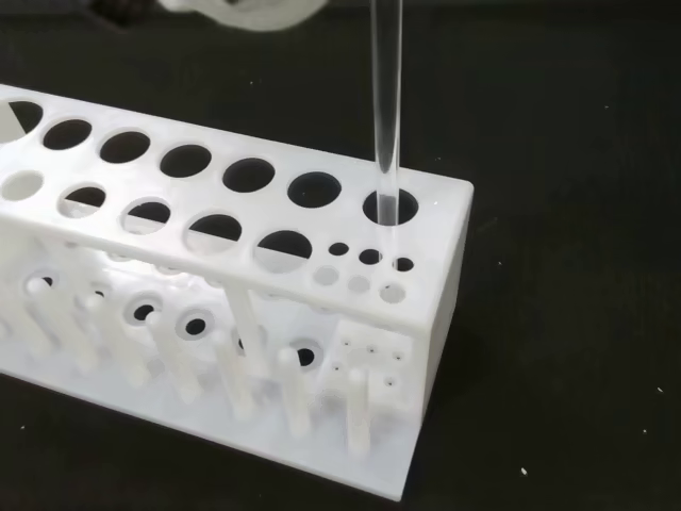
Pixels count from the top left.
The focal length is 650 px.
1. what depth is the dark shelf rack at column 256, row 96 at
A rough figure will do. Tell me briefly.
I can't tell, because I don't see any dark shelf rack.
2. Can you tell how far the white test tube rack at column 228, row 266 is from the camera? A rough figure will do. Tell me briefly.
The white test tube rack at column 228, row 266 is at a depth of 23 centimeters.
